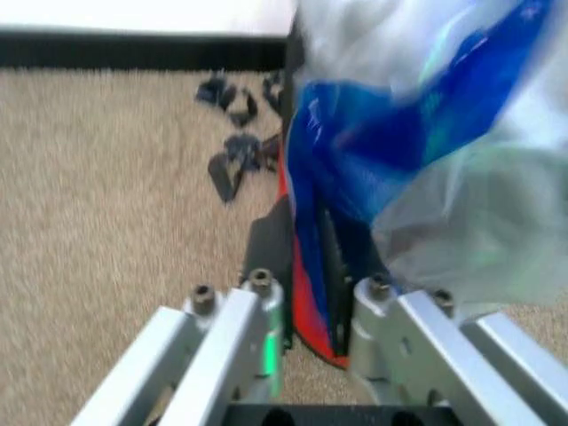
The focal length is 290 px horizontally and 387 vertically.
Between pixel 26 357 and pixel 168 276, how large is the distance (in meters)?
0.136

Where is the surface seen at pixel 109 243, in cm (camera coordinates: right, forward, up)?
(-20.1, 33.1, -2.4)

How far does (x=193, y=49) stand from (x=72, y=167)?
0.705 feet

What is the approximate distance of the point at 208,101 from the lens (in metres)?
0.447

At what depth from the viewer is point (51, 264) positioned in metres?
0.312

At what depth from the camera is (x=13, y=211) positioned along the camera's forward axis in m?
0.333

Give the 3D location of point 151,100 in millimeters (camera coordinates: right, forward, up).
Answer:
(-199, 434, 131)

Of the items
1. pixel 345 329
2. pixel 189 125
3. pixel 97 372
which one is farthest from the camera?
pixel 189 125

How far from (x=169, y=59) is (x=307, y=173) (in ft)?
1.353

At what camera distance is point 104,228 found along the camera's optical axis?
33.8 cm

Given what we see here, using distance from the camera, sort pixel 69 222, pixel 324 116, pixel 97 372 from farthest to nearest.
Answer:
1. pixel 69 222
2. pixel 97 372
3. pixel 324 116

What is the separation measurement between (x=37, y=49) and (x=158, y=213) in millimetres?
275

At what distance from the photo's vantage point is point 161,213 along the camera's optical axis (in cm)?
35.7

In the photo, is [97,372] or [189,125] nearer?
[97,372]

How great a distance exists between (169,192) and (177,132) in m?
0.080

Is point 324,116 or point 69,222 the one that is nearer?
point 324,116

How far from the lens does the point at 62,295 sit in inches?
11.81

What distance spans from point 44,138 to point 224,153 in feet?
0.787

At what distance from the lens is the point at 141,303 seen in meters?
0.307

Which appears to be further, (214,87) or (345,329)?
(214,87)

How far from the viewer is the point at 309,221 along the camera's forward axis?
13.2 centimetres

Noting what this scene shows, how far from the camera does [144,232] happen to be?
343 millimetres

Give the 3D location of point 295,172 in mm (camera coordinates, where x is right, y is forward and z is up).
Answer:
(6, 131, 15)
